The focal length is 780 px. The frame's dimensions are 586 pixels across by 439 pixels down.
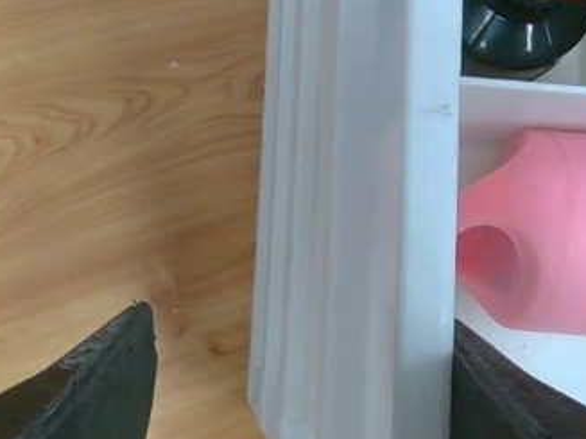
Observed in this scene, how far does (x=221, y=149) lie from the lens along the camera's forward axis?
1.248 ft

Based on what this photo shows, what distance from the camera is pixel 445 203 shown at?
0.116 m

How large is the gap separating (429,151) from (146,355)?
6.2 centimetres

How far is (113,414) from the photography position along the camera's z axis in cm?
10.9

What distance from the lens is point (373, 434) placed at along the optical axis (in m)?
0.122

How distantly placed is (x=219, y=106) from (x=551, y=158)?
21.2 cm

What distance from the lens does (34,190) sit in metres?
0.367

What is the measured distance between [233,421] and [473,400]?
11.12 inches

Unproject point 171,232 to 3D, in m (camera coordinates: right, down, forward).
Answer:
(-0.059, 0.006, 0.375)

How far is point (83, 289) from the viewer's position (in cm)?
36.7

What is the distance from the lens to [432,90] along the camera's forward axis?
0.117 m

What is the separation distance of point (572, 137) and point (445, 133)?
10.6 centimetres

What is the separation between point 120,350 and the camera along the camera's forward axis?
11.8 cm

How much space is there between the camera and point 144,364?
0.133 m

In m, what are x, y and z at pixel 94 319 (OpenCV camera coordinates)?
(-0.094, 0.048, 0.367)

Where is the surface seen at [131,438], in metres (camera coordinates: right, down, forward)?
(-0.026, 0.035, 0.123)
